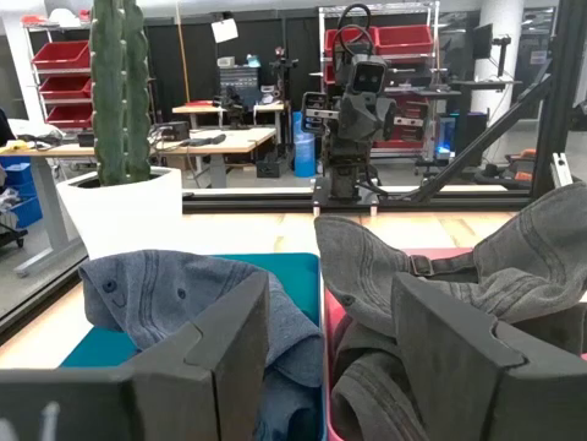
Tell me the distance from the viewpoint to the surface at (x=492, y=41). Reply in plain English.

4.12 m from the camera.

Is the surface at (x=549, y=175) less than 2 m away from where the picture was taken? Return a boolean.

True

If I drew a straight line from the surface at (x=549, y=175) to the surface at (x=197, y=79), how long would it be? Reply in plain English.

Best guess: 4.98 m.

